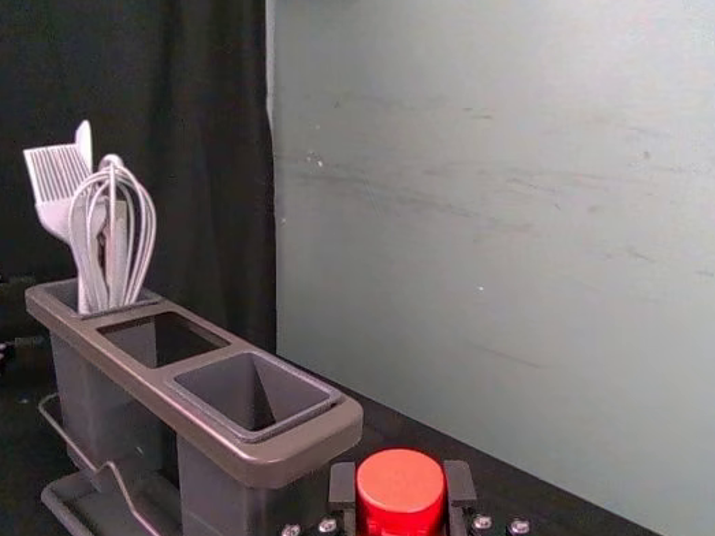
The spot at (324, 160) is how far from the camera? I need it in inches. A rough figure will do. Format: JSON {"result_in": 36}
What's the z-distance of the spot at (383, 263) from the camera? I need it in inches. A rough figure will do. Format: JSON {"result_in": 35}
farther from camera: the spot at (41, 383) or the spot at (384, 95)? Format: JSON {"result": "spot at (384, 95)"}
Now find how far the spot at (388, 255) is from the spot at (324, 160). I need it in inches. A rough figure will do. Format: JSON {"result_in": 8}
